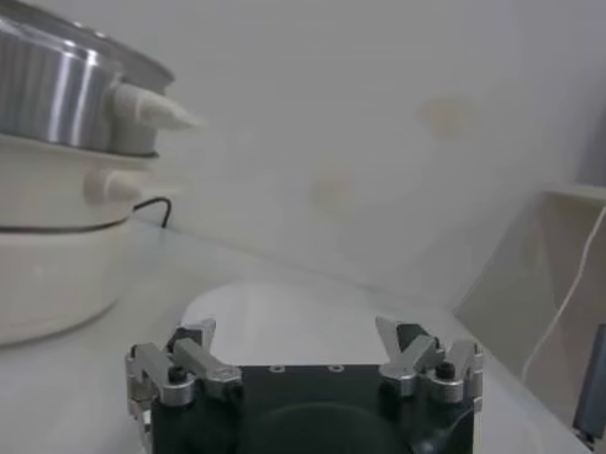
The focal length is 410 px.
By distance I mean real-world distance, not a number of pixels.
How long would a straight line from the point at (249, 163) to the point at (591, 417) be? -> Approx. 55.3 centimeters
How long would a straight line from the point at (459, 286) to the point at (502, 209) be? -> Approx. 15.2 centimeters
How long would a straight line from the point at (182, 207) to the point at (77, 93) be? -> Approx. 44.6 centimeters
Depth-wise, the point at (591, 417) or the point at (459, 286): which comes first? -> The point at (591, 417)
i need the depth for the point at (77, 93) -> Approx. 24.7 centimeters
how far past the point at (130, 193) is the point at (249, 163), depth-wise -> Approx. 40.0 centimeters
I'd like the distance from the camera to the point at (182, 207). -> Approx. 68.5 centimeters
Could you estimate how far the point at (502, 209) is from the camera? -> Approx. 72.0 centimeters
